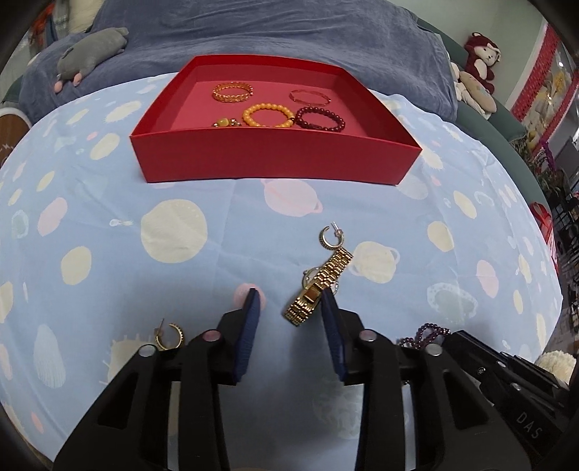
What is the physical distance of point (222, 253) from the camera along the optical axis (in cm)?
13.7

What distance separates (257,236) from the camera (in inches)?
5.84

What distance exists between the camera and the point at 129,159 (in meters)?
0.168

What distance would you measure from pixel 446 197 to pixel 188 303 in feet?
0.927

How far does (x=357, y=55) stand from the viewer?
30.57 inches

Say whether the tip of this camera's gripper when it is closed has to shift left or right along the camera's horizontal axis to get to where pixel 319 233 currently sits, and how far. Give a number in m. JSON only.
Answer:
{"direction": "right", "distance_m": 0.021}

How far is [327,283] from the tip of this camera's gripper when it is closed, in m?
0.024

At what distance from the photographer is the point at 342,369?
0.067 metres

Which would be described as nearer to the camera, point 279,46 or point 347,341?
point 347,341

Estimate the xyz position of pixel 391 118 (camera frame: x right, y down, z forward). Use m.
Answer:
(0.111, -0.127, 0.200)

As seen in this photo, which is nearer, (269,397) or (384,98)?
(269,397)

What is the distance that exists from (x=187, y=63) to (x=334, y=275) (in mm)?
314

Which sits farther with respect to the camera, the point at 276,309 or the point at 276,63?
the point at 276,63

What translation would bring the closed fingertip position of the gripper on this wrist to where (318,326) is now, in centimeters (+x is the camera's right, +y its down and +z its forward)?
(1.7, 1.9, -0.8)

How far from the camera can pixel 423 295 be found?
0.144 m

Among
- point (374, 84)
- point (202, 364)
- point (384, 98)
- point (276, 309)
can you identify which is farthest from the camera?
point (374, 84)

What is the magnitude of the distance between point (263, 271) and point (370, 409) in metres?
0.103

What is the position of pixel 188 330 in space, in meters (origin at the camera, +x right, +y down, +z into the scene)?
(-0.057, 0.053, 0.108)

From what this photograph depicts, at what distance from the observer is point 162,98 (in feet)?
0.518

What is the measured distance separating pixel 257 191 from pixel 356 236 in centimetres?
8.3

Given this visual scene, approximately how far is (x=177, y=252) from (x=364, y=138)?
0.156 meters

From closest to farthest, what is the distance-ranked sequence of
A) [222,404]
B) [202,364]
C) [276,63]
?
[202,364]
[222,404]
[276,63]

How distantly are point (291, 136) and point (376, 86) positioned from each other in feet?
2.912

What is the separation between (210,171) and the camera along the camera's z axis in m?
0.160

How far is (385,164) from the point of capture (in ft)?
0.582

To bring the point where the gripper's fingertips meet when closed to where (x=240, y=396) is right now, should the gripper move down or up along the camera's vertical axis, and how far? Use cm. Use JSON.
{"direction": "down", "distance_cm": 5.1}

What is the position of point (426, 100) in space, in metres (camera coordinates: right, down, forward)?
(0.668, -0.656, 0.788)
